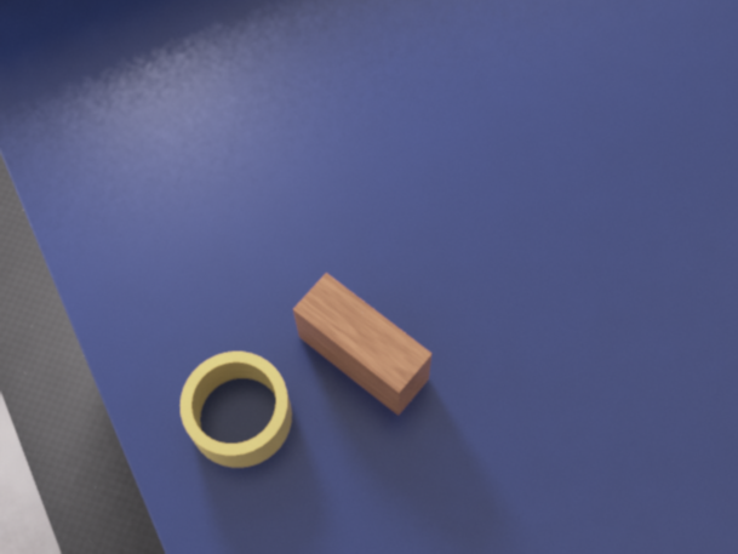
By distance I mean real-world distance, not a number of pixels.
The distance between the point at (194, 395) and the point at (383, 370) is 6.9 inches.
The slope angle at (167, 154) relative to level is 0°.
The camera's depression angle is 67°.
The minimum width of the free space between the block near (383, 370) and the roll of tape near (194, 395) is 1.8 inches.
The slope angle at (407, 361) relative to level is 0°.
